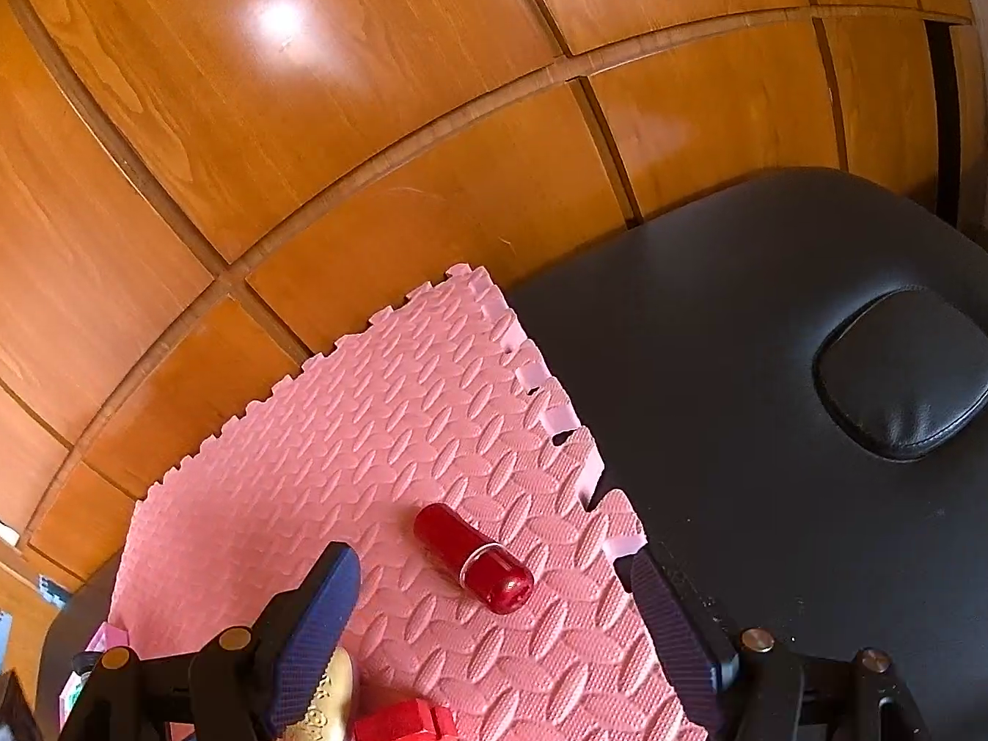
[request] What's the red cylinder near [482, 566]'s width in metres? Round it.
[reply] About 0.02 m across.
